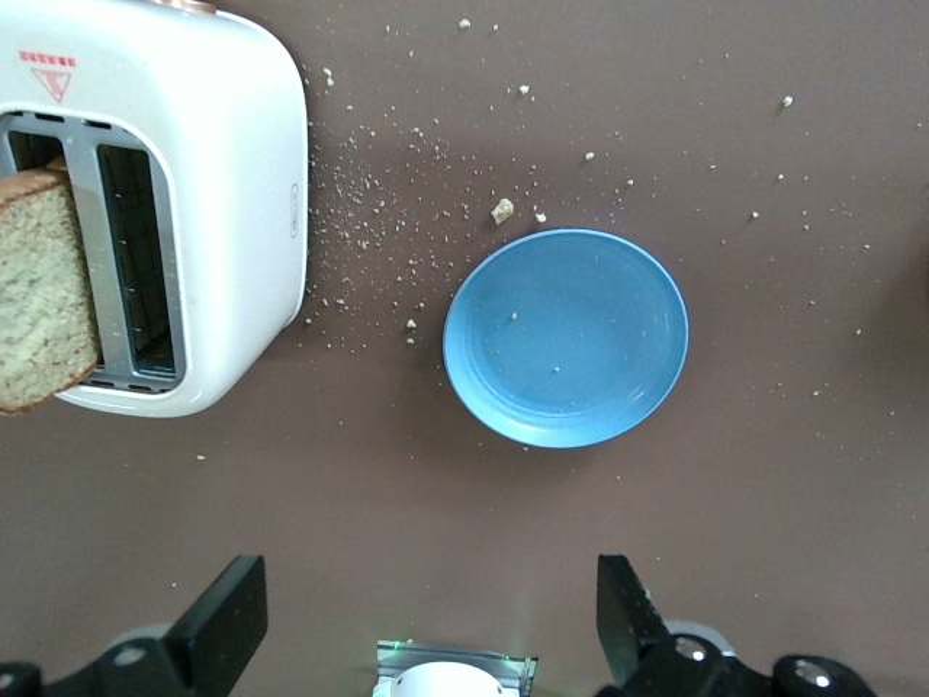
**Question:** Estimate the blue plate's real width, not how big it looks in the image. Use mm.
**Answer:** 195 millimetres

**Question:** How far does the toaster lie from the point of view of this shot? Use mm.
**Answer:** 256 millimetres

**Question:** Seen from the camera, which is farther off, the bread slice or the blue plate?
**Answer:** the blue plate

